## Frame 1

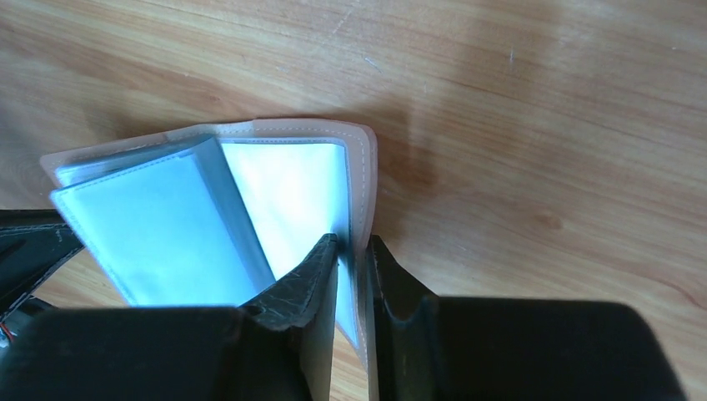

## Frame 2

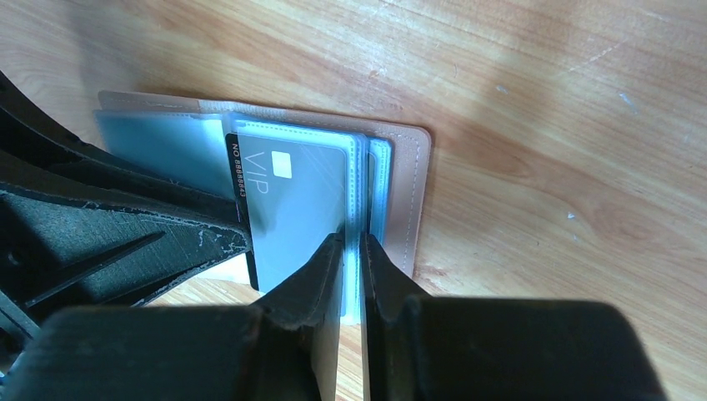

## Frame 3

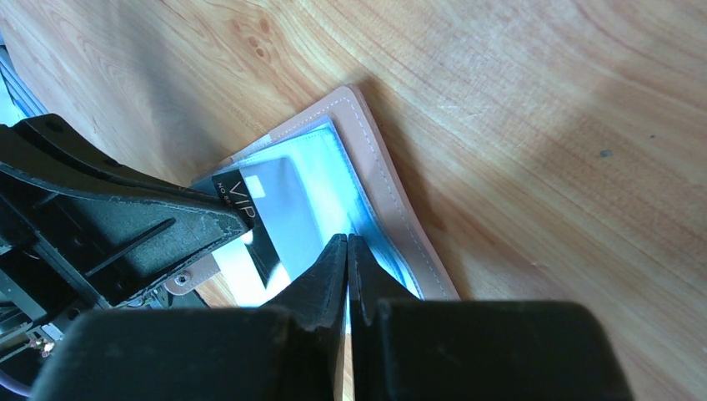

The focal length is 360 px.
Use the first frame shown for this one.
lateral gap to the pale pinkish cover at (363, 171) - 0.4 inches right
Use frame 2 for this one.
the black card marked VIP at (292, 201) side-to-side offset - 0.7 inches left
